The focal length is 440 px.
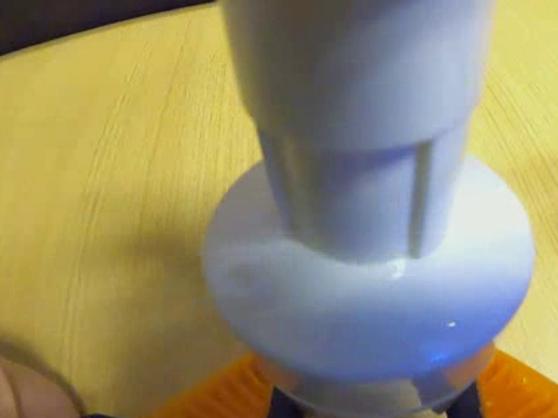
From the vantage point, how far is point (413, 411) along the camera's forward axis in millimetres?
85

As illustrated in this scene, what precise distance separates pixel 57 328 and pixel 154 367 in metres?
0.069

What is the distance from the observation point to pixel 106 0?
36.5 centimetres

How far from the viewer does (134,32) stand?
1.237 feet

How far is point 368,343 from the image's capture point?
0.209ft

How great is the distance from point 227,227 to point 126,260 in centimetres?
17.2

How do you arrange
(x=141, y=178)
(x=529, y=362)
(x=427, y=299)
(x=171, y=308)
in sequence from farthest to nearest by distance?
(x=141, y=178) → (x=171, y=308) → (x=529, y=362) → (x=427, y=299)

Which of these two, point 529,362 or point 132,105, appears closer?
point 529,362

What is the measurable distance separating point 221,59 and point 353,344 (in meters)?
0.307

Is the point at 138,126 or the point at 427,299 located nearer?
the point at 427,299

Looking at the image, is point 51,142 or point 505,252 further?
point 51,142

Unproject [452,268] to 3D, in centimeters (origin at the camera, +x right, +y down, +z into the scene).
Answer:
(2.7, 1.2, 6.6)

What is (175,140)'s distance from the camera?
0.278m

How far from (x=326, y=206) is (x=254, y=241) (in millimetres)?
21

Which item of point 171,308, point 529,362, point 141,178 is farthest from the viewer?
point 141,178

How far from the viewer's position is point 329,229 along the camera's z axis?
63mm

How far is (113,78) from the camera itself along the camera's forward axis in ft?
1.109

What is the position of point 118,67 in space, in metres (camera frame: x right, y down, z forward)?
(-0.148, -0.131, 0.347)

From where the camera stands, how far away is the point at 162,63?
335mm

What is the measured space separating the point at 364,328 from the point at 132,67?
0.347 metres

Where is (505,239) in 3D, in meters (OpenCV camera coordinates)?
(0.038, 0.007, 0.067)

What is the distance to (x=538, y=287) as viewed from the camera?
171 mm
